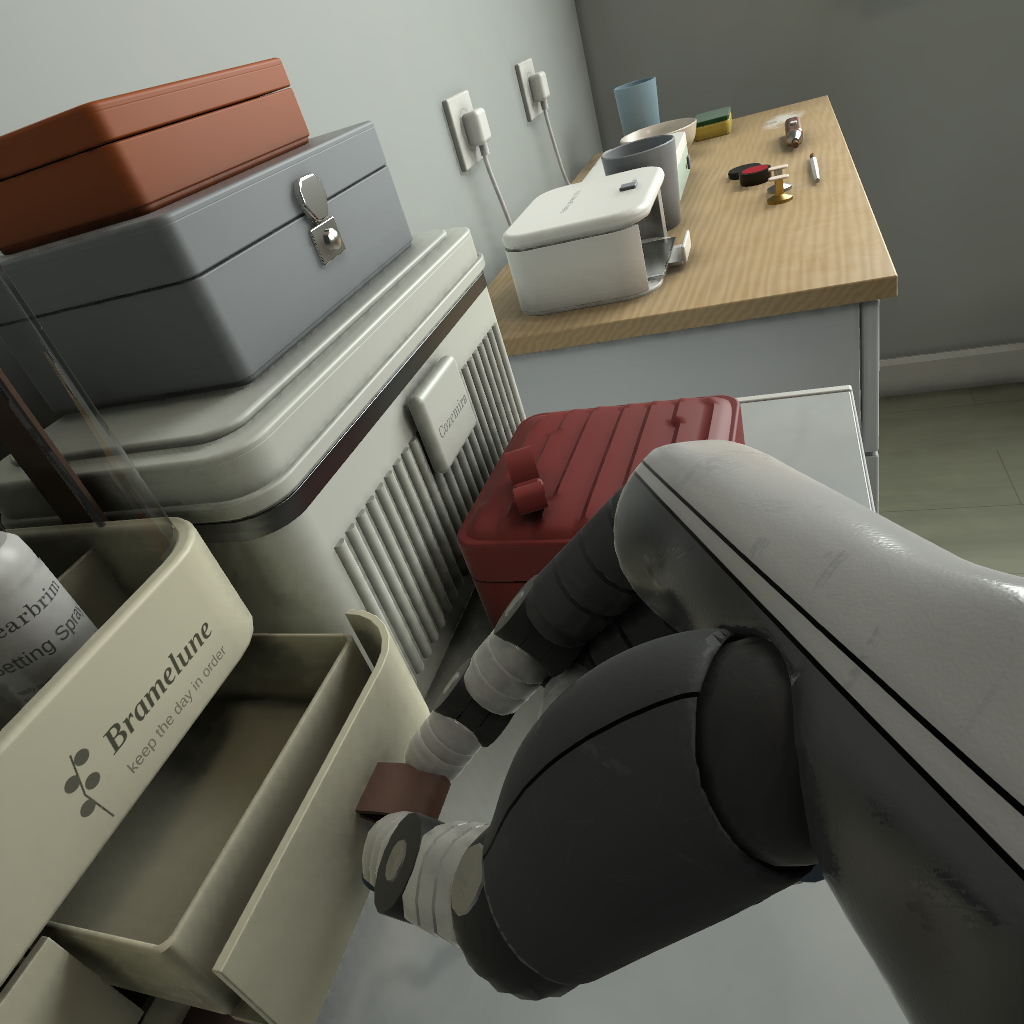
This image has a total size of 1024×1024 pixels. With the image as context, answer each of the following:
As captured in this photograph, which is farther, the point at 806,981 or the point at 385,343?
the point at 385,343

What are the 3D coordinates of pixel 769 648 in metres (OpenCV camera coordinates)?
(0.037, 0.020, 0.104)

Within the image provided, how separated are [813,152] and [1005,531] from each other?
2.660 ft

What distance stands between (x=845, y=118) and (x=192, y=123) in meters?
1.620

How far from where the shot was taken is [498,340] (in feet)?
1.576

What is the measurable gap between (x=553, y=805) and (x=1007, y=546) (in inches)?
59.74

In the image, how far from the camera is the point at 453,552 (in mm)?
404

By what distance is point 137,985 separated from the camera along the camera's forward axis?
0.211 metres

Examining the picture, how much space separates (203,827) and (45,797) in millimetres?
81

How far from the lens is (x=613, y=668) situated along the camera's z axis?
11.4 centimetres

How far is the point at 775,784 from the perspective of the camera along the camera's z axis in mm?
92

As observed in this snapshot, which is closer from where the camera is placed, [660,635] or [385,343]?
[660,635]

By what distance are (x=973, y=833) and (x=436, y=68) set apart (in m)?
1.007

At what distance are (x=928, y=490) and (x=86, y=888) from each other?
162.9 centimetres

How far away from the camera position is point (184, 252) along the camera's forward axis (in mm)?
272

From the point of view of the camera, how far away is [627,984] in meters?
0.237

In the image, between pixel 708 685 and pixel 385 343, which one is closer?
pixel 708 685

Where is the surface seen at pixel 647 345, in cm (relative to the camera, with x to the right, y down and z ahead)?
(13.8, -17.0, 73.4)

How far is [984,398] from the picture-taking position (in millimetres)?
1716

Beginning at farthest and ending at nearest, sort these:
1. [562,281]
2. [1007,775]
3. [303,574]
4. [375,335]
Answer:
[562,281]
[375,335]
[303,574]
[1007,775]

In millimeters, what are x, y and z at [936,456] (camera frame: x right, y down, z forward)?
(938, -123, 1592)

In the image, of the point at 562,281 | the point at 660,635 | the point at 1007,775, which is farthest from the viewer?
the point at 562,281

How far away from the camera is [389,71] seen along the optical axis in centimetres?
77.6
